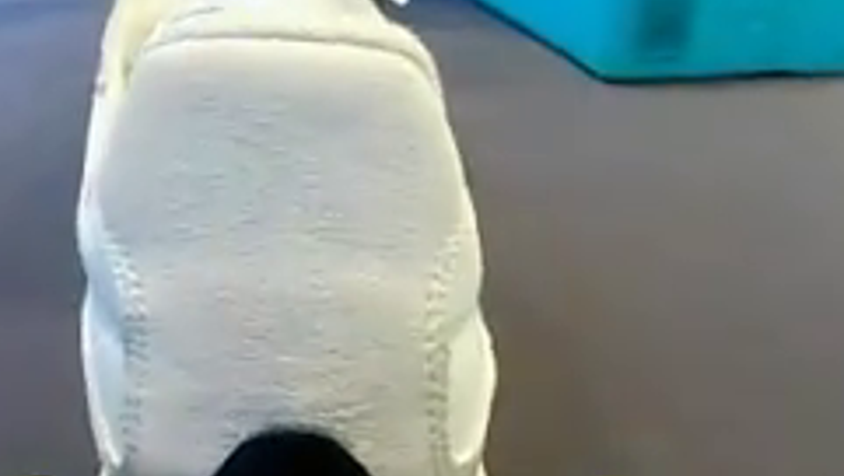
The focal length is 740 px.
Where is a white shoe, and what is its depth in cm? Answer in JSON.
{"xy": [274, 211], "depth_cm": 8.3}
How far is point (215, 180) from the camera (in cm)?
8.2
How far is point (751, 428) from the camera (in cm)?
18.1
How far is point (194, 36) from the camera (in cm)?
8.1
